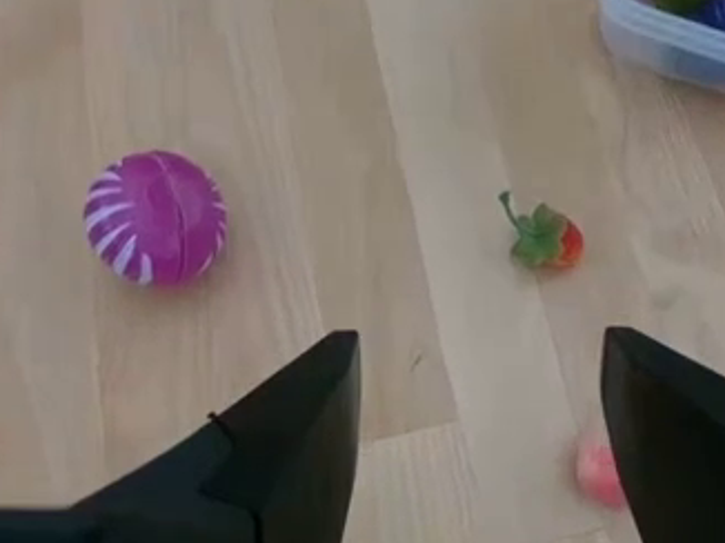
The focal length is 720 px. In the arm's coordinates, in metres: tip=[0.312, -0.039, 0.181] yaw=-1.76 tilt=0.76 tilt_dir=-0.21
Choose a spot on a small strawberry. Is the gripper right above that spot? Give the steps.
Small strawberry: at (548, 245)
Going straight down, the gripper lands at: (432, 469)
Offset right in the image ≈ 0.049 m
Offset up in the image ≈ 0.089 m
Image right, in the arm's axes = (cos(yaw), sin(yaw)) = (cos(-1.76), sin(-1.76)) = (-0.188, -0.982)
Image up, in the arm's axes = (-sin(yaw), cos(yaw)) = (0.982, -0.188)
Move = offset right * image right + offset up * image up = 0.049 * (-0.188, -0.982) + 0.089 * (0.982, -0.188) = (0.078, -0.065) m
New position = tip + move = (0.312, -0.039) + (0.078, -0.065) = (0.390, -0.104) m
Length of the move = sqrt(0.078^2 + (-0.065)^2) = 0.102 m
Lined up (within 0.02 m)? 0.102 >= 0.02, so no
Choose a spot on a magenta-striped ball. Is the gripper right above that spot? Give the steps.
Magenta-striped ball: at (156, 219)
Going straight down, the gripper lands at: (432, 469)
Offset right in the image ≈ -0.106 m
Offset up in the image ≈ 0.087 m
Image right, in the arm's axes = (cos(yaw), sin(yaw)) = (cos(-1.76), sin(-1.76)) = (-0.188, -0.982)
Image up, in the arm's axes = (-sin(yaw), cos(yaw)) = (0.982, -0.188)
Move = offset right * image right + offset up * image up = -0.106 * (-0.188, -0.982) + 0.087 * (0.982, -0.188) = (0.105, 0.088) m
New position = tip + move = (0.312, -0.039) + (0.105, 0.088) = (0.417, 0.049) m
Length of the move = sqrt(0.105^2 + 0.088^2) = 0.137 m
Lined up (within 0.02 m)? 0.137 >= 0.02, so no
